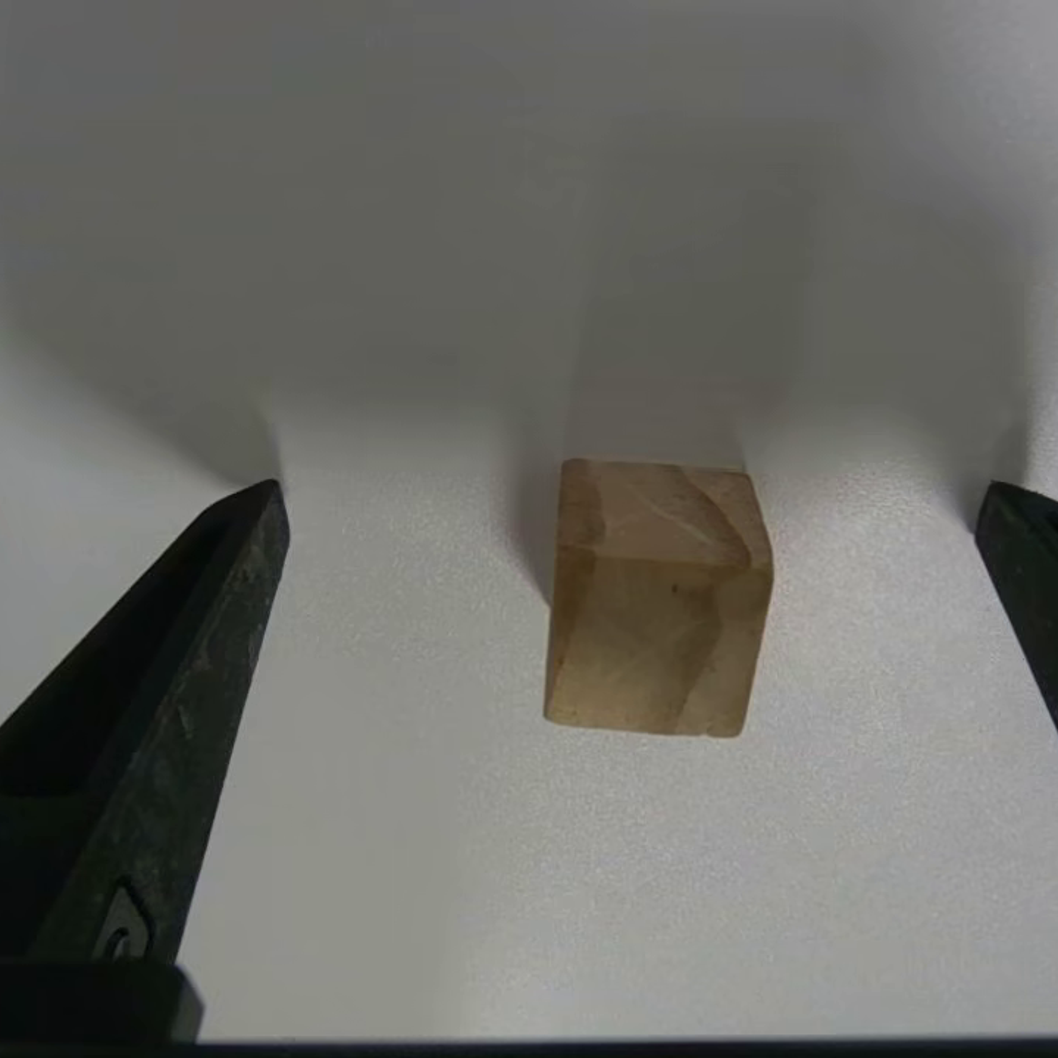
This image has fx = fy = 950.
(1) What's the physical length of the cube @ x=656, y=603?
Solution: I'd guess 4 cm.
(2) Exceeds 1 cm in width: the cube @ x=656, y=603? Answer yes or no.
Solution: Yes
